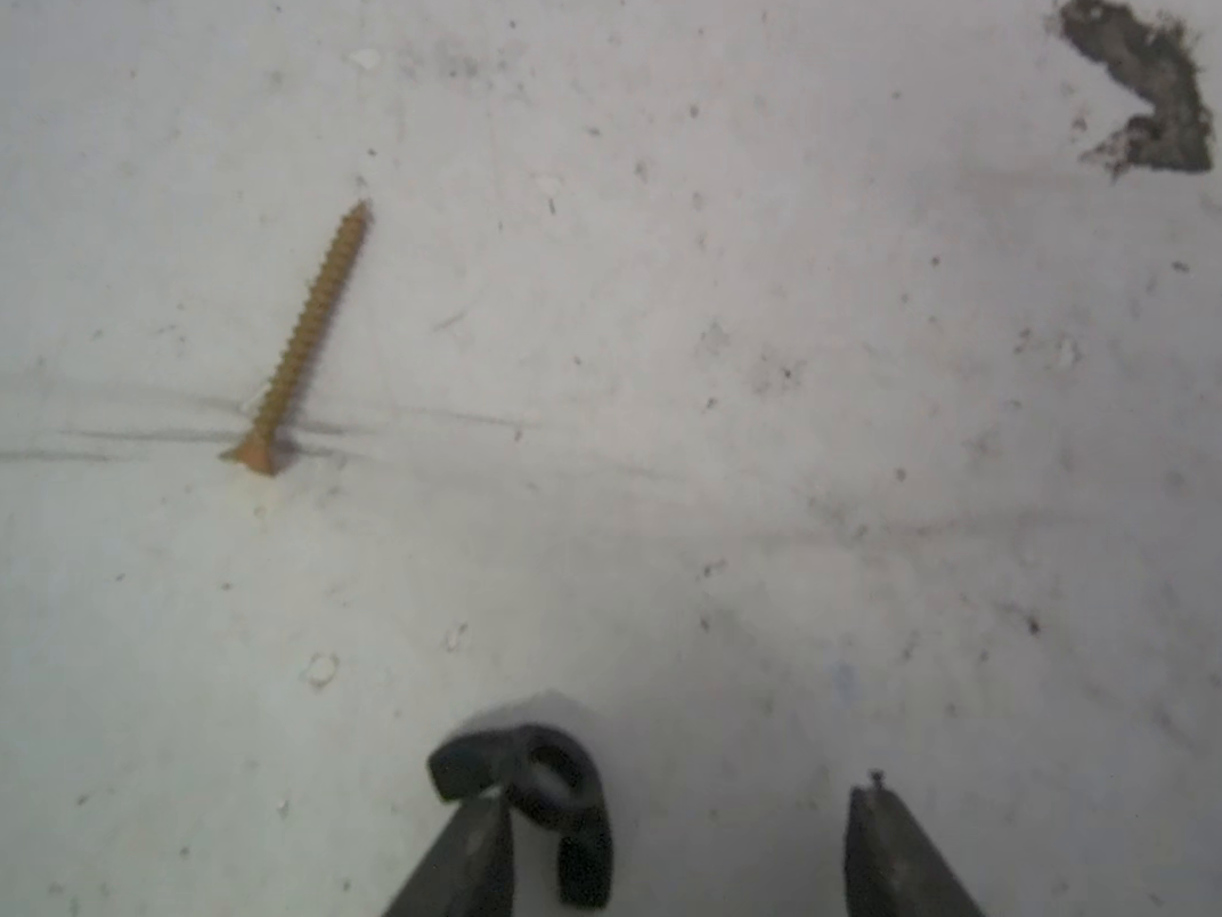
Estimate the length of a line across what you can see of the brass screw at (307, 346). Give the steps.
Actual size ≈ 3.5 cm
Endpoints: (247, 467), (367, 229)
Size in the image = √((367 - 247)² + (467 - 229)²) = 267 px
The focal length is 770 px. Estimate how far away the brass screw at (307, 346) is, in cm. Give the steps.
Depth = focal length × actual size / size in the image = 770 × 3.5 / 267 = 10.1 cm
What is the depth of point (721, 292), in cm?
11.3
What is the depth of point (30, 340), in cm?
10.9
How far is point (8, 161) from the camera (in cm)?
11.4
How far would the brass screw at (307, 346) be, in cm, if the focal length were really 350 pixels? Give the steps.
Depth = focal length × actual size / size in the image = 350 × 3.5 / 267 = 4.6 cm
